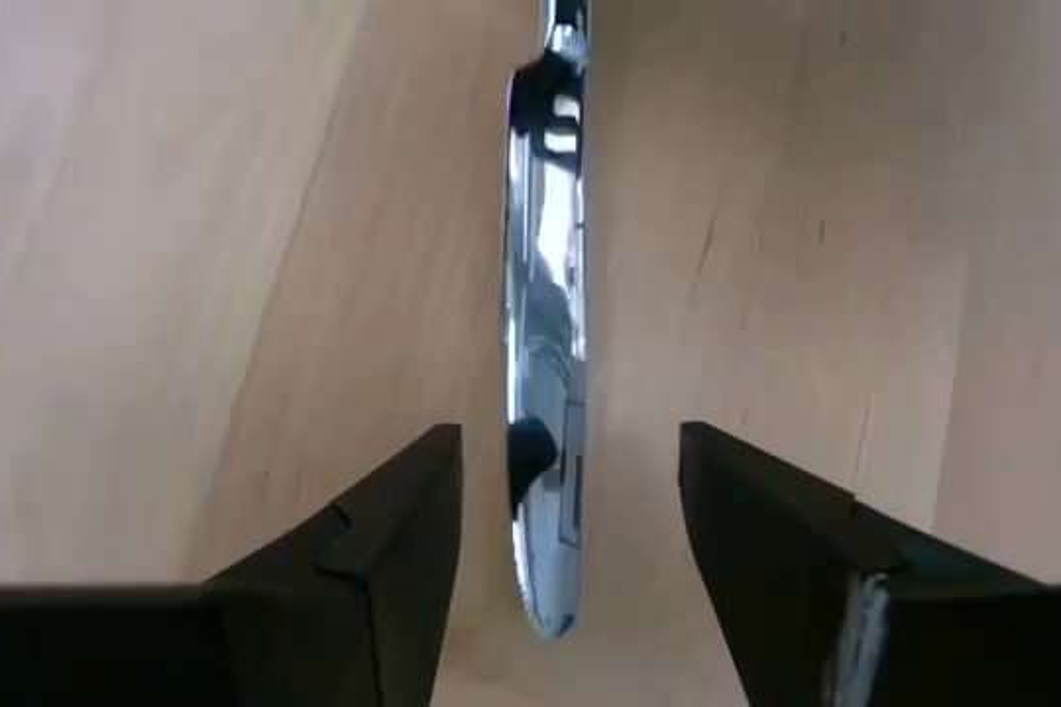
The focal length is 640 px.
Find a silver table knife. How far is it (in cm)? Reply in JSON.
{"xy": [545, 234], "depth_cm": 11.5}
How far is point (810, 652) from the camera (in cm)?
6.9
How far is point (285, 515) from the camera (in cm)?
11.8
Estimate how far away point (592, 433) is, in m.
0.12
